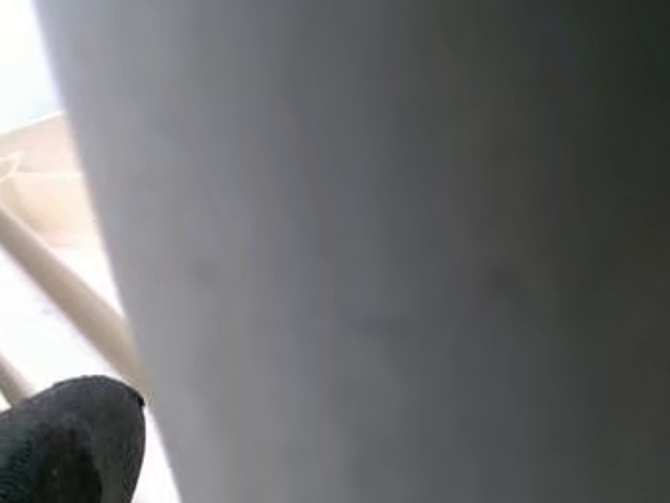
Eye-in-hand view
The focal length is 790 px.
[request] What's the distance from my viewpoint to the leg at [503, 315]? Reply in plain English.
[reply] From the viewpoint of this photo, the leg at [503, 315] is 6 centimetres away.
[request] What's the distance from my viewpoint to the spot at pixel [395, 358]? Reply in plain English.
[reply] From the viewpoint of this photo, the spot at pixel [395, 358] is 7 centimetres away.
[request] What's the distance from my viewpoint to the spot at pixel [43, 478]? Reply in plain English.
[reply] From the viewpoint of this photo, the spot at pixel [43, 478] is 7 centimetres away.
